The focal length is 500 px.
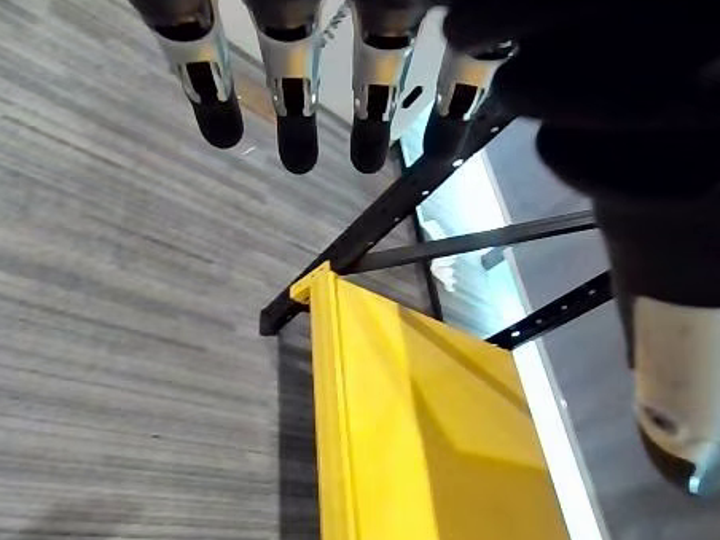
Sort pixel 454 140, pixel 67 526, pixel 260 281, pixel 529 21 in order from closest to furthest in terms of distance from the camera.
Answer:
1. pixel 529 21
2. pixel 454 140
3. pixel 67 526
4. pixel 260 281

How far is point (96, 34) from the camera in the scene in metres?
0.901

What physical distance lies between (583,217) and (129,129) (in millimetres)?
696

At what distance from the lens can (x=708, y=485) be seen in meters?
0.084

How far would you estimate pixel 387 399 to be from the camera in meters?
0.569

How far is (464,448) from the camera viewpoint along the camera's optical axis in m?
0.611

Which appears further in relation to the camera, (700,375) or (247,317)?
(247,317)

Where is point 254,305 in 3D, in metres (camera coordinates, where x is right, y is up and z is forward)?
(-0.172, -0.055, 0.782)

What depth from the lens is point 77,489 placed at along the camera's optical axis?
1.540 feet

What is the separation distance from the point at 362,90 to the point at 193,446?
0.552 meters

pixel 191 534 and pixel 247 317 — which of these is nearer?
pixel 191 534

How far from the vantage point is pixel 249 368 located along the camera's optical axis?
0.705m

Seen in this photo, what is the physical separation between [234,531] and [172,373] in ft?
0.695

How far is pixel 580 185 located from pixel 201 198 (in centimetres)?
84.0

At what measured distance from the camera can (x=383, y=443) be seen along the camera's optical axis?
53.0 centimetres

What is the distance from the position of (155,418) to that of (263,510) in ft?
0.588

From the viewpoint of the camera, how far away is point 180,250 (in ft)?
2.456

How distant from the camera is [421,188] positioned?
2.028ft

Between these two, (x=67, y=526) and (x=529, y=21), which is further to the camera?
(x=67, y=526)

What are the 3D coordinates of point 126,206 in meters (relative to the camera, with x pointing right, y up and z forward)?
(-0.345, 0.094, 0.727)

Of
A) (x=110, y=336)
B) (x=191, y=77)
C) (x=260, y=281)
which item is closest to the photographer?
(x=191, y=77)

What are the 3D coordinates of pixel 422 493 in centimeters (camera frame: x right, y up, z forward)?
(6.9, -24.4, 52.2)

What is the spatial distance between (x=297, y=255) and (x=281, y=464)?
1.332 ft
